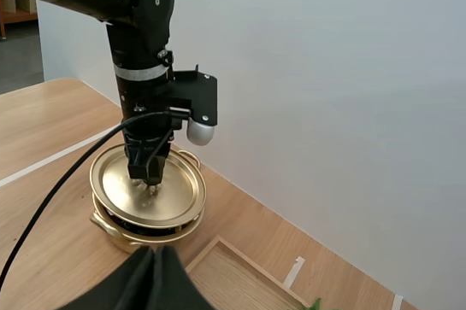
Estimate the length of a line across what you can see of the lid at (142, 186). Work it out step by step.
Actual span ≈ 16.6 cm
Edge pixels: (91, 180), (205, 194)
Apparent span = sqrt((205 - 91)^2 + (194 - 180)^2) = 115 px
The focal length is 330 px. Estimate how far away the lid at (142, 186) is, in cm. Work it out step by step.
Distance from the camera = focal length * actual span / apparent span = 330 * 16.6 / 115 = 47.6 cm
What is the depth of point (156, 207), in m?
0.458
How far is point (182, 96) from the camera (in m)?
0.368
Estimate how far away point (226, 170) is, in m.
0.659
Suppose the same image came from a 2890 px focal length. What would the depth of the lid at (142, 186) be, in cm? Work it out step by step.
Distance from the camera = focal length * actual span / apparent span = 2890 * 16.6 / 115 = 417.2 cm
